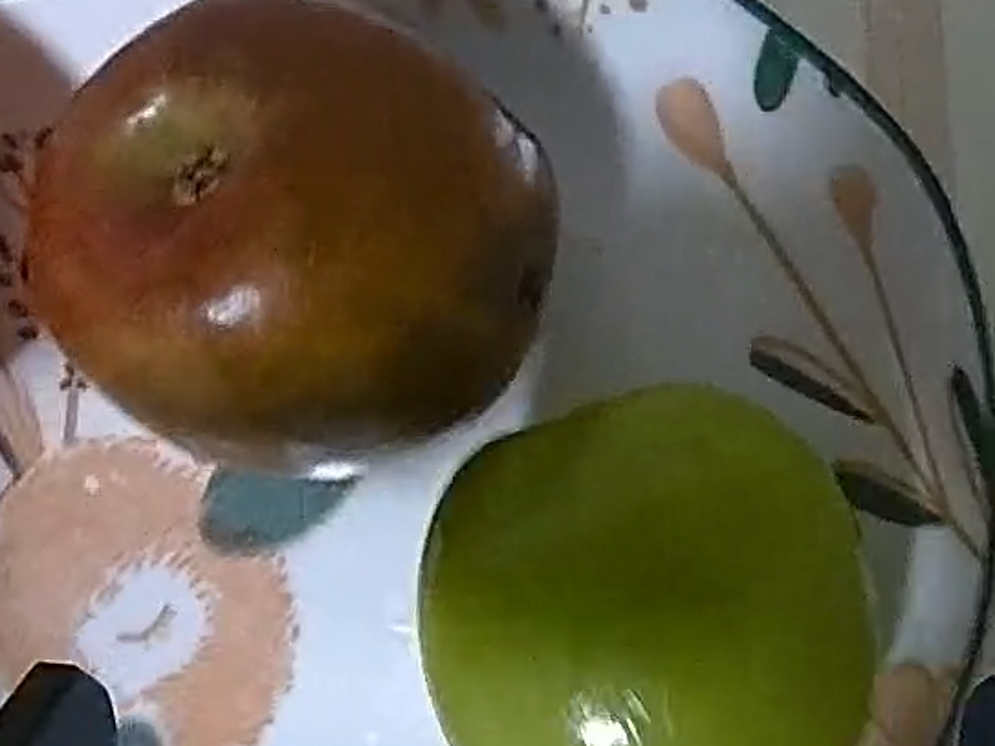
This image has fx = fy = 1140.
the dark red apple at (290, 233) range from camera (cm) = 11.6
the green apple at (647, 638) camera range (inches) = 4.4
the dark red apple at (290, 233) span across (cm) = 6.1
